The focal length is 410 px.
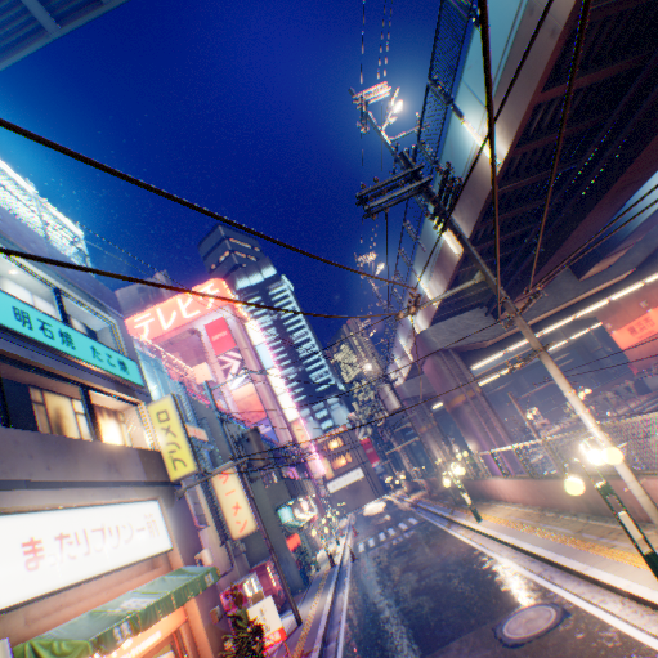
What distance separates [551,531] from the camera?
11.2 m

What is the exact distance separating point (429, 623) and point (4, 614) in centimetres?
875

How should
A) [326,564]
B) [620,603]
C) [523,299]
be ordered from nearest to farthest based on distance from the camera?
[620,603]
[523,299]
[326,564]

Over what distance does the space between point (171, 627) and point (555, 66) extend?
15474mm

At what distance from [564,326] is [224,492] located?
3474 cm

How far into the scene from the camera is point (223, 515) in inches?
737

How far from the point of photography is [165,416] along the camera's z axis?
12374 mm

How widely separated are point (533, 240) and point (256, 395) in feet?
113

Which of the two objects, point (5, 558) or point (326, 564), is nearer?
point (5, 558)

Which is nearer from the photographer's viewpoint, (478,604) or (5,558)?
(5,558)

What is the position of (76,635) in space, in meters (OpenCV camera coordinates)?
(-3.70, 4.50, 5.71)

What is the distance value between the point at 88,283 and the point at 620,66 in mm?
15333

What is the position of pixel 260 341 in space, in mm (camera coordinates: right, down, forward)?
(-8528, 1779, 50586)

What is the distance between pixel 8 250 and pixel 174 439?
10.8 meters

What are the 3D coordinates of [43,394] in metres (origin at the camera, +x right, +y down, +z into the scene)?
(-6.42, 1.50, 9.00)

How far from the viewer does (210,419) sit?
2434cm

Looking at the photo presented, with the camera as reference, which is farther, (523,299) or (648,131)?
(523,299)

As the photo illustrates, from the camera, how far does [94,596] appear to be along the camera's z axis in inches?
278

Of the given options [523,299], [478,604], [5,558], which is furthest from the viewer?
[523,299]

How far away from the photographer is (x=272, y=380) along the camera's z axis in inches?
1920

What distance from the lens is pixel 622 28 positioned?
9.84 meters

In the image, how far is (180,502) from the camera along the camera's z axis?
11536 millimetres

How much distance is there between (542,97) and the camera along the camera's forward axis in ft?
33.6
